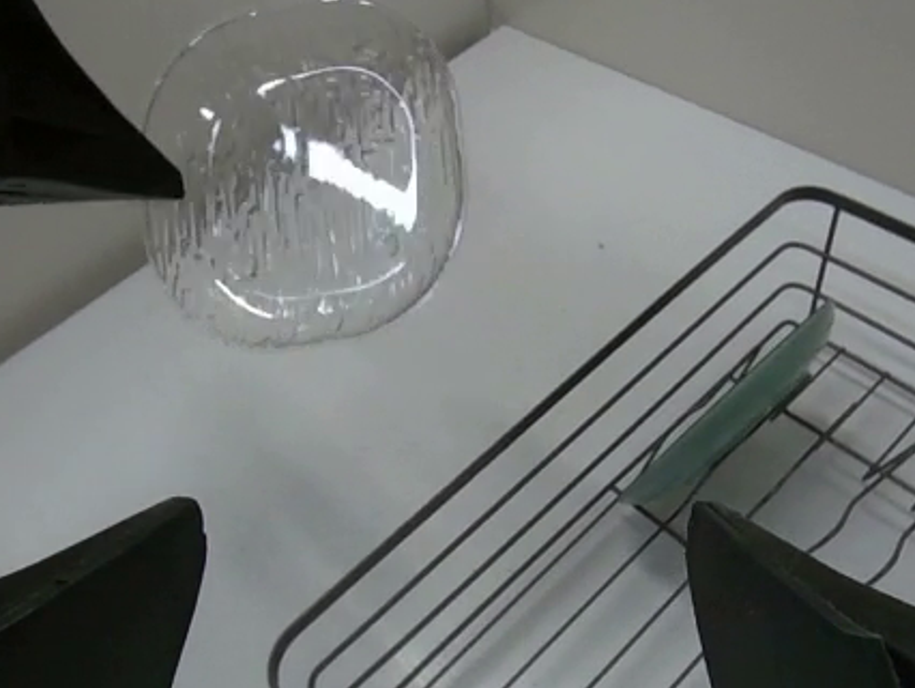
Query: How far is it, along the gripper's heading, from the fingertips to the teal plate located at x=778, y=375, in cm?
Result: 18.6 cm
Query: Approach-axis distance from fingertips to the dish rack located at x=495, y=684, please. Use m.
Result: 0.100 m
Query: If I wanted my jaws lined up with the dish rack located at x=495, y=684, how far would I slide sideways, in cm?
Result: right 1.6 cm
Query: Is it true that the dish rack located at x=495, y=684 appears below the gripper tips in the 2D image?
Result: yes
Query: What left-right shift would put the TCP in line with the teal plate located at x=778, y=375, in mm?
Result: right 147 mm
